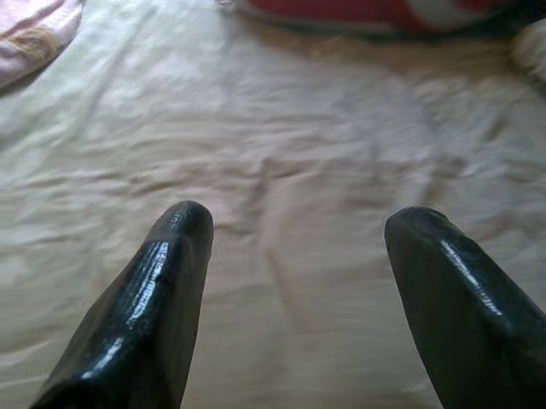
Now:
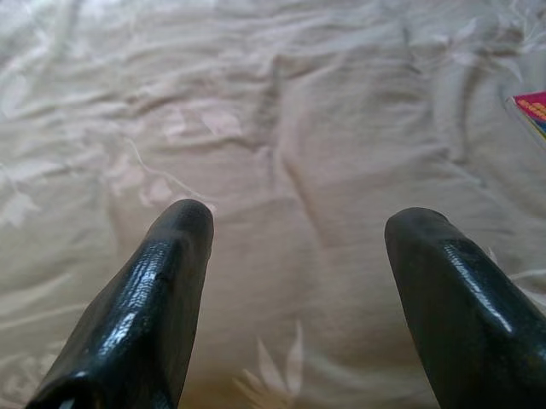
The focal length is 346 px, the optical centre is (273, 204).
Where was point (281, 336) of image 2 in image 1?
out of view
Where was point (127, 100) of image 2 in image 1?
[131, 180]
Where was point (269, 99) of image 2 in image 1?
[256, 194]
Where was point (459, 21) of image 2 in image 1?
[418, 147]
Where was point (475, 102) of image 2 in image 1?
hidden
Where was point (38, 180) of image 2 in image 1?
[36, 245]
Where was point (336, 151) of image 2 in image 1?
[312, 245]
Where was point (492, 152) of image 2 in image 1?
hidden
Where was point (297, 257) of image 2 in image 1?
[271, 341]
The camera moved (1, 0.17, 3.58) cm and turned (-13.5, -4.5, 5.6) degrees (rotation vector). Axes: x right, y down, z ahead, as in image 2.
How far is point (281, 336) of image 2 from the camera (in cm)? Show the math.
Same point in image 1: out of view, so can't triangulate
Depth by eye: about 21.6 cm
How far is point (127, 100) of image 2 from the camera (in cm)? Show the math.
Same point in image 1: (131, 180)
Lens distortion: small
Without the rotation = (131, 180) rotated by (13.5, 4.5, -5.6) degrees = (151, 110)
Disparity in x = 151 - 127 = 24 px
Pixels from centre = 151 - 273 = -122 px
Depth = (focal length * move right - pixels from centre * move ahead) / disparity = (346 * 1 - (-122) * 3.58) / 24 = (346 - (-436.76)) / 24 = 782.76 / 24 = 32.6 cm
